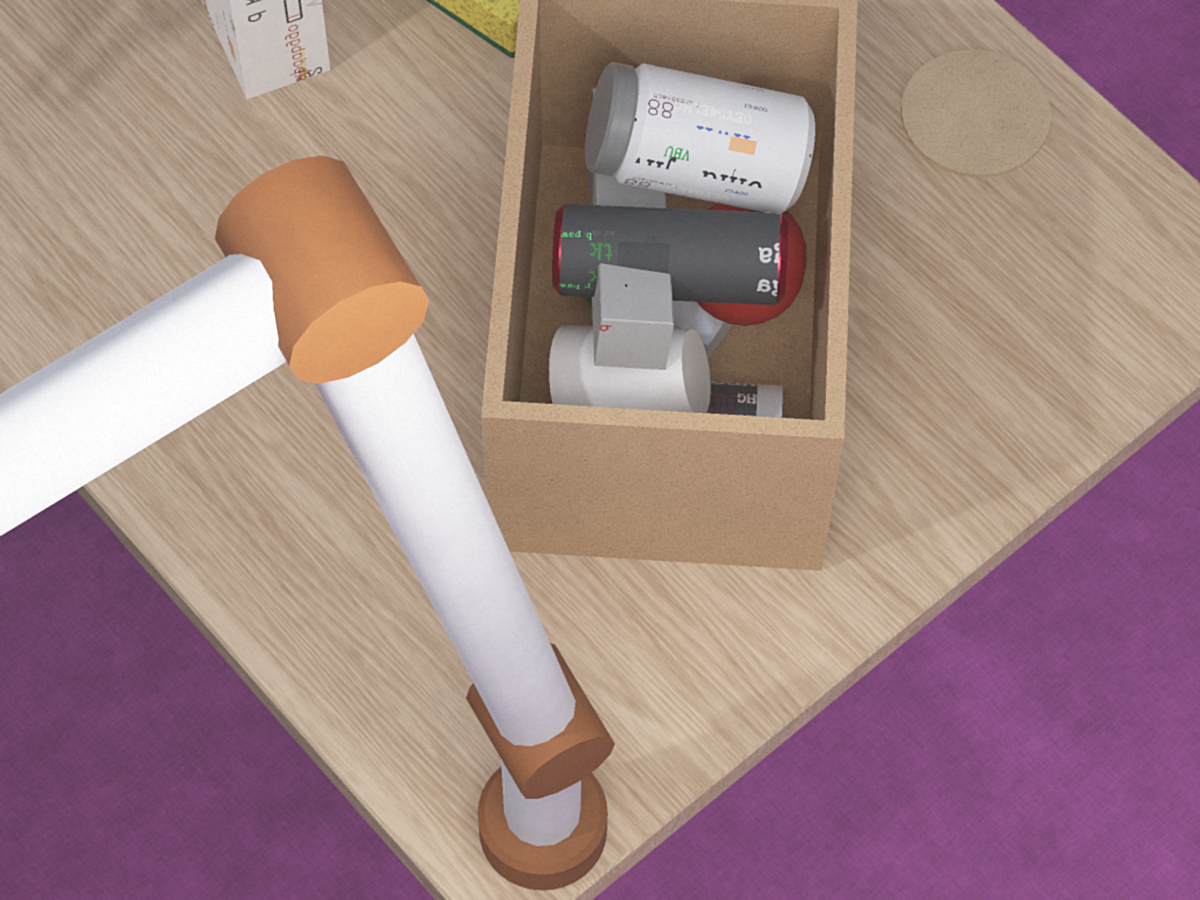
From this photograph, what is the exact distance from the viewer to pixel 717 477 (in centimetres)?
170.3

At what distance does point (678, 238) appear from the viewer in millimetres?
1712

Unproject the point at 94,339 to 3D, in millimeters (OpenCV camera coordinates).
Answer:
(-181, -40, 1077)

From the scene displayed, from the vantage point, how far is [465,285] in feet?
6.208

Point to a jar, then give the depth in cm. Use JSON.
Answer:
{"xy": [700, 137], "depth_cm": 171.6}

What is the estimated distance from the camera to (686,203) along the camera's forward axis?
191.8cm

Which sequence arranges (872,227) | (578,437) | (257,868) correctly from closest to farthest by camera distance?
(578,437)
(872,227)
(257,868)

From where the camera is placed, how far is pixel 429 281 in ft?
6.212

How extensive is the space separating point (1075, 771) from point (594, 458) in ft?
3.906

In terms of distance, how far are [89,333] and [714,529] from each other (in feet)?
1.373

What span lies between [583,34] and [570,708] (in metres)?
0.479

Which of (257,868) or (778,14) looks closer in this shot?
(778,14)

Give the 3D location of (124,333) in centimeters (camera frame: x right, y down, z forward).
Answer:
(-16.9, -4.1, 107.0)

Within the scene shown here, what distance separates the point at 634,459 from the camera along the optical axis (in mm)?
1690

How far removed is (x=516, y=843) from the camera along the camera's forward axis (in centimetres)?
168.5

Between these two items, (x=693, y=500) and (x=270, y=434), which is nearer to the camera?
(x=693, y=500)

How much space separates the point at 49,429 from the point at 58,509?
184.5 centimetres

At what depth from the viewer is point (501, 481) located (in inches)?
67.90
